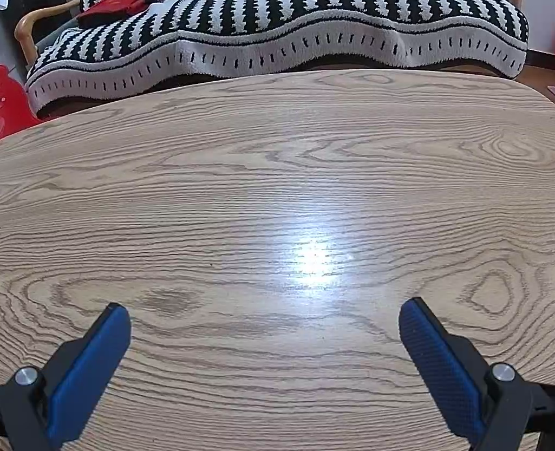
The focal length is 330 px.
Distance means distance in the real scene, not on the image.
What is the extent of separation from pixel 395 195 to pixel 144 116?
371 mm

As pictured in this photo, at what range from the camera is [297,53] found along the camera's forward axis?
0.784 meters

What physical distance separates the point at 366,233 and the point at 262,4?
757 millimetres

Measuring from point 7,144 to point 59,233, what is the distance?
39.0 cm

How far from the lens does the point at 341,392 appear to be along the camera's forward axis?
196mm

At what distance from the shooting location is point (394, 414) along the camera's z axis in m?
0.181

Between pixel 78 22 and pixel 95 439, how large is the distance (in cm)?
126.9

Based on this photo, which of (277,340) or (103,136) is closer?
(277,340)

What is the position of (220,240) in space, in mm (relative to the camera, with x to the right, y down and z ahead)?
(-50, 13, 289)

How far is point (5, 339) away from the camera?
0.233 metres

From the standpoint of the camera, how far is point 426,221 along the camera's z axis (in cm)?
27.5

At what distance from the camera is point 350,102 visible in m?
0.407

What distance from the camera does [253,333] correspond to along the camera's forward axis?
9.10 inches

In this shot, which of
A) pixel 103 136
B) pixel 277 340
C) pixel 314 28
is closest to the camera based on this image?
pixel 277 340

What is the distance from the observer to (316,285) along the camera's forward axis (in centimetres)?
25.0

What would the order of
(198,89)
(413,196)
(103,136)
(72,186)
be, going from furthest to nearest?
(198,89)
(103,136)
(72,186)
(413,196)

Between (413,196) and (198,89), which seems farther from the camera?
(198,89)

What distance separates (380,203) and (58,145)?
1.597ft

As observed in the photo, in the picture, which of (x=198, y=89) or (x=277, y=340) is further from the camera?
(x=198, y=89)

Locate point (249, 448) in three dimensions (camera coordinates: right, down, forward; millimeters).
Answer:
(-16, 143, 178)

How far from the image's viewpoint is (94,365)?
0.269ft

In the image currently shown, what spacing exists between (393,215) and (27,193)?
47.1 cm

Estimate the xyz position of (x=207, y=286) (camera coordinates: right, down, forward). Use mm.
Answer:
(-56, 49, 260)
